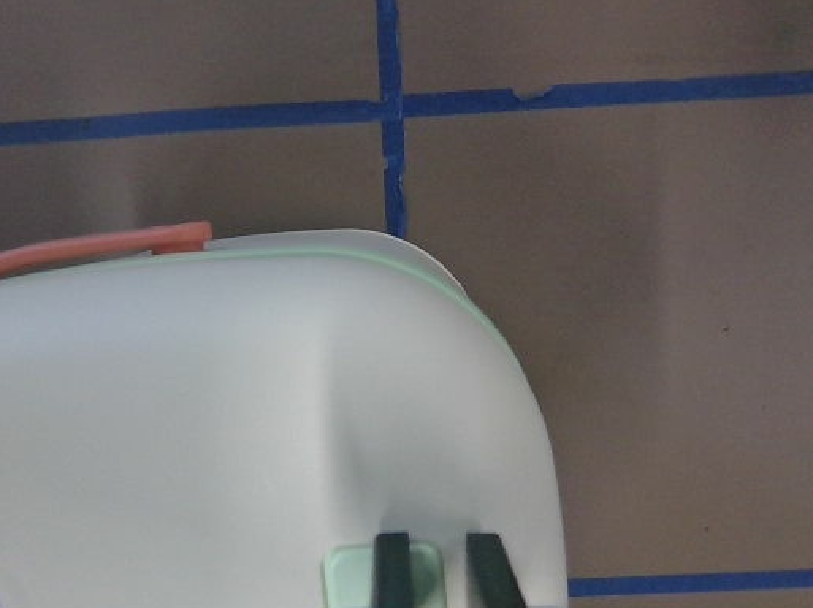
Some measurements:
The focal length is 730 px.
**Question:** Estimate how much forward motion is left before the fingertips draw level with the point located at [344, 581]. Use a full sentence.
**Answer:** Projected onto the approach axis, the distance from the fingertips to the point located at [344, 581] comes to 0.007 m.

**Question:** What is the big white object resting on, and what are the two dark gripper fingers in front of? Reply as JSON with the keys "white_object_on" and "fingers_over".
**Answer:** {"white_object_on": "brown surface", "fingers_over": "white object"}

**Question:** Would you say the point located at [344, 581] is left or right of the gripper? Use a full sentence.
**Answer:** Relative to the end effector, the point located at [344, 581] falls on the left.

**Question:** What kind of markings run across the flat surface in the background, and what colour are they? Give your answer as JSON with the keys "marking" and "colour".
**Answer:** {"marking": "straight crossing strips that look like tape", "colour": "blue"}

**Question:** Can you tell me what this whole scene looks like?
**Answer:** A large, smooth white object with a rounded corner and pale green details sits on a brown surface, with an orange-red piece along its far edge. Blue strips that look like tape cross the surface in straight lines. Two dark gripper fingers reach in from the bottom of the view.

